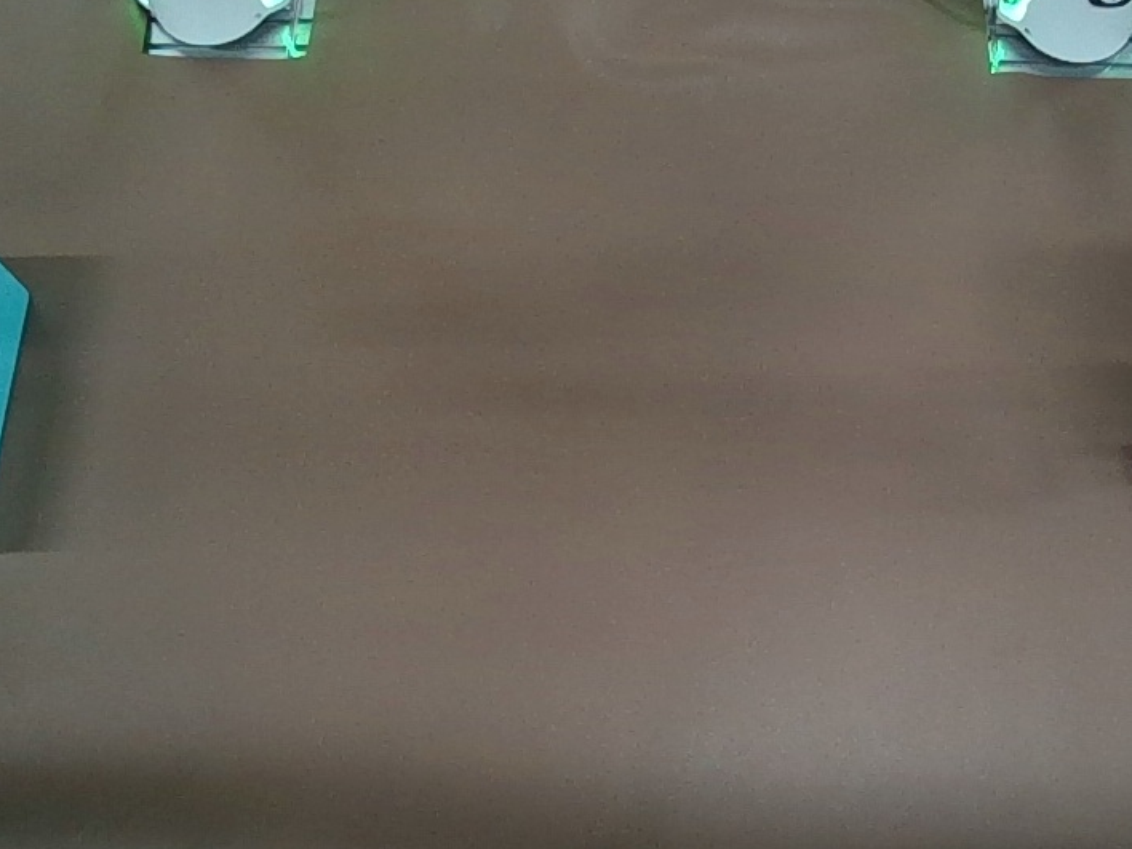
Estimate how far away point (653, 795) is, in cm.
98.8
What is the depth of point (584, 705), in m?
1.014
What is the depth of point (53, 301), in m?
1.151
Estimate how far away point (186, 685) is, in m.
1.016
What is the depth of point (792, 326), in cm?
113.5
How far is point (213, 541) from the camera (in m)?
1.062
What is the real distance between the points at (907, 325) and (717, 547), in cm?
32.5
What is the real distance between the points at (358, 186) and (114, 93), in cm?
32.5
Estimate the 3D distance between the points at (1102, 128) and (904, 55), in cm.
24.5
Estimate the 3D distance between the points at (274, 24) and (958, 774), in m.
1.140
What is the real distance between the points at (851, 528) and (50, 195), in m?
0.970
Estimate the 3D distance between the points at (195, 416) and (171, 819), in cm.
40.1
